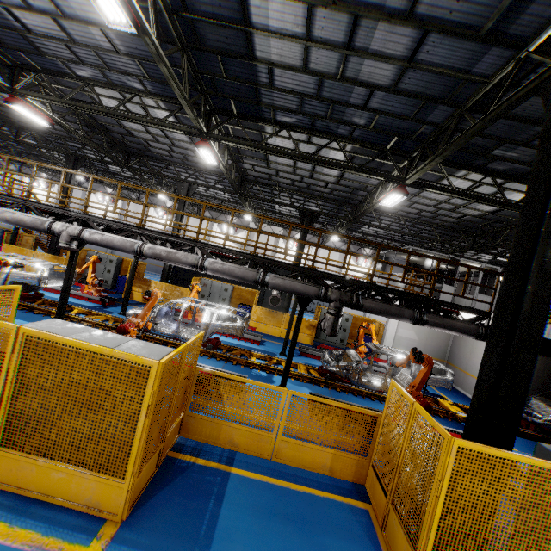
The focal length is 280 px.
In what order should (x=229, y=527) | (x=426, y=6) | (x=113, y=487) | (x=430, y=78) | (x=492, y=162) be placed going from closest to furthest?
(x=113, y=487) < (x=229, y=527) < (x=426, y=6) < (x=430, y=78) < (x=492, y=162)

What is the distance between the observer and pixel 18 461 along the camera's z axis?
3824mm

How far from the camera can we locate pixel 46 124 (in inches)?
477

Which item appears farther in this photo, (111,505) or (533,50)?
(533,50)

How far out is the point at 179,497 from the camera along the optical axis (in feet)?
14.3

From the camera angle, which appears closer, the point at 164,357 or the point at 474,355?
the point at 164,357

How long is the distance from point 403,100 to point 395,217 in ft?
38.4

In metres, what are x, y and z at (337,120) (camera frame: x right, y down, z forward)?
(2.04, -5.15, 9.13)

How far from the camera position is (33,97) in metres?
10.4

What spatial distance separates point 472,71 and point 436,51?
104cm

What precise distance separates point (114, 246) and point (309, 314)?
79.6 feet

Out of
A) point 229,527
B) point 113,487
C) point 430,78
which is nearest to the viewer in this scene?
point 113,487

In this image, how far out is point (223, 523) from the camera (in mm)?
4102

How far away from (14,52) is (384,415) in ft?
53.6

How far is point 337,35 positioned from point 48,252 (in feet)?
67.5

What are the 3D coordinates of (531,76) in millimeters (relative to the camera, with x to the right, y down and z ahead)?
(5484, -4267, 5898)

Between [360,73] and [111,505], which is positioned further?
[360,73]

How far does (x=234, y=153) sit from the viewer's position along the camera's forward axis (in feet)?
46.0

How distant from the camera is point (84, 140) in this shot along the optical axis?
46.6ft

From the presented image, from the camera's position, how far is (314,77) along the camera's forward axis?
295 inches

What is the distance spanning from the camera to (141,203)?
9320 millimetres

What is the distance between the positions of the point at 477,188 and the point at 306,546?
13353 millimetres

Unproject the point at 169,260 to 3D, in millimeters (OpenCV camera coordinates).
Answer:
(-3377, -479, 8750)
